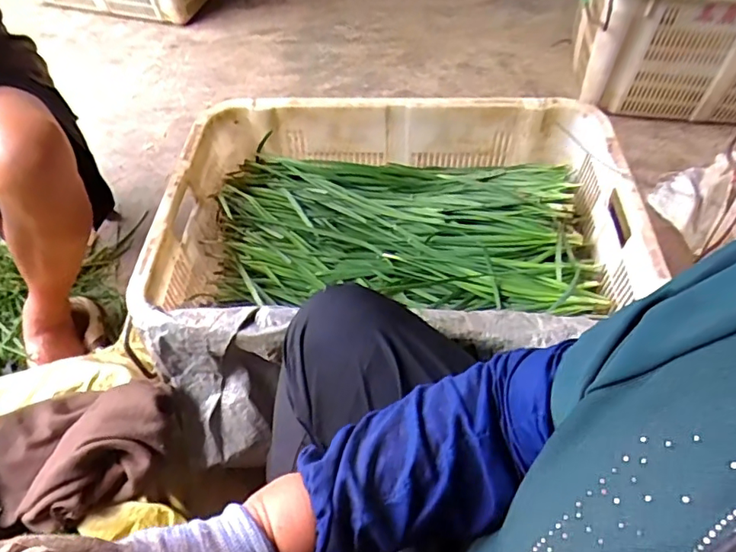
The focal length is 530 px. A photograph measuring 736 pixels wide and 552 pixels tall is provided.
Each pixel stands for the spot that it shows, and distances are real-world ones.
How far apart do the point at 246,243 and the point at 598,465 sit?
0.696m

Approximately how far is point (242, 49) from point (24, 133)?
127.1 cm

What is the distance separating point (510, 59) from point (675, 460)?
1.724 metres

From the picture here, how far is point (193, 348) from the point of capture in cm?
64.5

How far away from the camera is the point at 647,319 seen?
0.262 meters

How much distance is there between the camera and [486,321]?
0.600m

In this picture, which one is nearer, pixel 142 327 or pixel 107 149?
pixel 142 327

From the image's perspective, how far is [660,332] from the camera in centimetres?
25.1

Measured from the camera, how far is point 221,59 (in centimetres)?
176.6

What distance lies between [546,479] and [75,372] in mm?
699

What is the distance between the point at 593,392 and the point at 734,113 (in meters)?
1.675

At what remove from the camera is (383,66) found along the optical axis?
1.759 m

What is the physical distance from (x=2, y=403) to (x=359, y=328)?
1.949 feet

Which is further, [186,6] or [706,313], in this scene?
[186,6]

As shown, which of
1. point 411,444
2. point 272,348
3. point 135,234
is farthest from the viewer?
point 135,234

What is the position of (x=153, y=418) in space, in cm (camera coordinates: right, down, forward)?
(-25.6, 17.1, 62.8)

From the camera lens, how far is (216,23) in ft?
6.369

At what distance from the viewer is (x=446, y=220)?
2.855 ft

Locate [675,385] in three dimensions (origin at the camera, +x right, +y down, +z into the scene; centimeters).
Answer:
(13.6, 4.8, 23.3)

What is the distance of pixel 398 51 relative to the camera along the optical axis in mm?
1759

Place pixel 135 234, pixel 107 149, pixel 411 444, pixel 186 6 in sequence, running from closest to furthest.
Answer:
1. pixel 411 444
2. pixel 135 234
3. pixel 107 149
4. pixel 186 6

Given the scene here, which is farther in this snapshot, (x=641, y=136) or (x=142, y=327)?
(x=641, y=136)

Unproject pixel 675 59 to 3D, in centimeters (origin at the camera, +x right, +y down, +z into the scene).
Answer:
(86.6, -60.9, 148.3)
